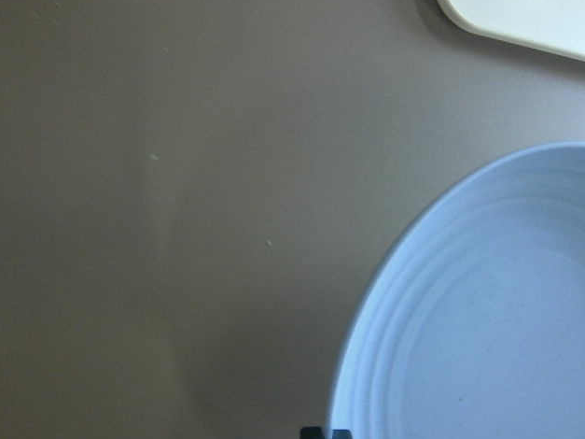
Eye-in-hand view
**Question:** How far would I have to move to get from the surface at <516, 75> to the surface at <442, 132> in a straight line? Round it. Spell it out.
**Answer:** Three inches

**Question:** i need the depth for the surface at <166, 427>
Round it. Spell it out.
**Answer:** Eight inches

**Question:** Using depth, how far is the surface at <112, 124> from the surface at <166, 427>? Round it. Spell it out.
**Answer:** Six inches

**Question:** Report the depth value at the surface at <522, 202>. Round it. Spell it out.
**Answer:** Seven inches

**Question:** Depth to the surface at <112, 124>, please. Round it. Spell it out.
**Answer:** Eight inches

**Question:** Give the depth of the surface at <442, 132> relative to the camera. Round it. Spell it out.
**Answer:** Eleven inches

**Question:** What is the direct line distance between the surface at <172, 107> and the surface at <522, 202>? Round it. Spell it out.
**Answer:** Seven inches

